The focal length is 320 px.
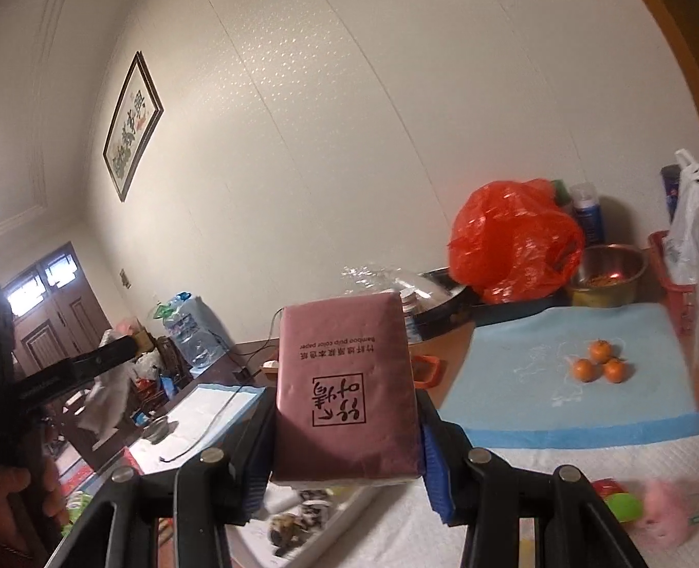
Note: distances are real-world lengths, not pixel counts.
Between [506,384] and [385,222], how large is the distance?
602 millimetres

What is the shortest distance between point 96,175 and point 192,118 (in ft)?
6.271

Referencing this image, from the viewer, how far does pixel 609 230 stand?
0.558m

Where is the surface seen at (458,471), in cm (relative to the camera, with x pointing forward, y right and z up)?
(6.6, 2.8, -4.6)

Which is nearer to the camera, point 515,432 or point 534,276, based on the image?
point 515,432

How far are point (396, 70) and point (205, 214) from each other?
1088 mm

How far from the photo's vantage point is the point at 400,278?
83.2cm

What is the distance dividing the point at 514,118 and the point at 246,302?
4.493 ft

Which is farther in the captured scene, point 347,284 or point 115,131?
point 115,131

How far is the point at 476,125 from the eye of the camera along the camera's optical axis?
0.645m

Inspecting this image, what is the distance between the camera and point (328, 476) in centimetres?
8.0

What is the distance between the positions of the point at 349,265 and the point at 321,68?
645 millimetres

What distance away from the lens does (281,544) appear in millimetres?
300

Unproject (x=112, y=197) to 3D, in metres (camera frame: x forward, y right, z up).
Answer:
(2.036, -1.970, 0.776)

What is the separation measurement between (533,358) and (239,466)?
0.508 meters

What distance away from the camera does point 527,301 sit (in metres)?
0.512

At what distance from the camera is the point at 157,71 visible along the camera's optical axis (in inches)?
43.65

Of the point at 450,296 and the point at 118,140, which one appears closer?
the point at 450,296

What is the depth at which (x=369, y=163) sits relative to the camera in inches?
33.36

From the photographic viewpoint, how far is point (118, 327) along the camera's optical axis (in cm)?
295.9

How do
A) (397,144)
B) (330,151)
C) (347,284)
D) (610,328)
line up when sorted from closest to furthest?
(610,328)
(397,144)
(330,151)
(347,284)

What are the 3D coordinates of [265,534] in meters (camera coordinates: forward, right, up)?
(0.335, -0.121, -0.354)

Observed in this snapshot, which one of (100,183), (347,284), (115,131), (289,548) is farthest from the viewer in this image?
(100,183)
